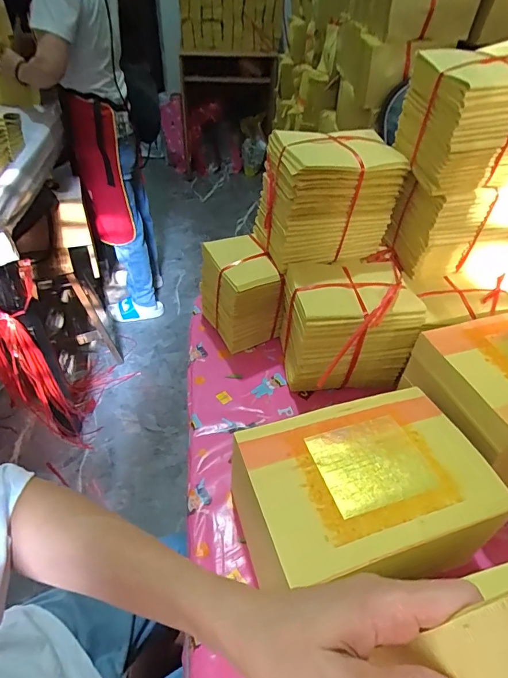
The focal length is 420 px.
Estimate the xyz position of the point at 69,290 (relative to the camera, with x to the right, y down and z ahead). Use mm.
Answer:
(-752, -196, 1709)

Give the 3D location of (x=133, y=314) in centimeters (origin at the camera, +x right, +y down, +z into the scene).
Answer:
(-52.4, -10.6, 182.2)

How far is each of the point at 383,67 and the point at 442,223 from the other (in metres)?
0.79

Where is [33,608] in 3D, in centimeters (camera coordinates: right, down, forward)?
(-30.2, 36.7, 57.1)

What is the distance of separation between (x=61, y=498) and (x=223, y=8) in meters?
2.44

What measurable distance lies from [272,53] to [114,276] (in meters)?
1.44

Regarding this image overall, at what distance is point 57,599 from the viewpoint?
0.59 meters

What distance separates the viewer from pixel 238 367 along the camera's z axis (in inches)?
26.17

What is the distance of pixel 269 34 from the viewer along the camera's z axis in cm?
240.1

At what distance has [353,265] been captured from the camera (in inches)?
25.12

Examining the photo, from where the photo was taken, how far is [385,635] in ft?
0.64

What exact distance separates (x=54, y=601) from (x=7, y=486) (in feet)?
1.29

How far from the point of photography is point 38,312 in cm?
135.9

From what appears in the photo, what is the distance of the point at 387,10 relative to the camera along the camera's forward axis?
106.2 cm

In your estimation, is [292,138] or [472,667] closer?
[472,667]

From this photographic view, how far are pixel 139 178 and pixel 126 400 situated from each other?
2.662 ft

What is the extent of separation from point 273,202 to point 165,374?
110.8 centimetres

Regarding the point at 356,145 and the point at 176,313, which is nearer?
the point at 356,145

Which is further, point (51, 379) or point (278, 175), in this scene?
point (51, 379)

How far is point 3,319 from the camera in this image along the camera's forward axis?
1056mm

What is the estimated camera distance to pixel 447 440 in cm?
44.7

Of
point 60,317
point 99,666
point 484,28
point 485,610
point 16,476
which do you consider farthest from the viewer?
point 60,317

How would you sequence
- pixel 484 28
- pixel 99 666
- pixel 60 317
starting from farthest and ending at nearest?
pixel 60 317
pixel 484 28
pixel 99 666
